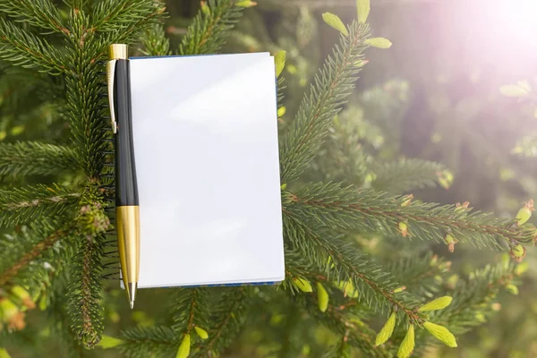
the black and gold pen near (124, 167) width, estimated: 1 centimetre.
the notepad width, estimated: 8 centimetres.
the pen clip tip-to-tip length: 4 centimetres.
bigger one among the black and gold pen near (124, 167) and the pen barrel: The black and gold pen.
the conifer bud near (436, 304) size along longest axis: 2 centimetres.
d(the notepad near (208, 169), the black and gold pen near (124, 167)): 4 centimetres.
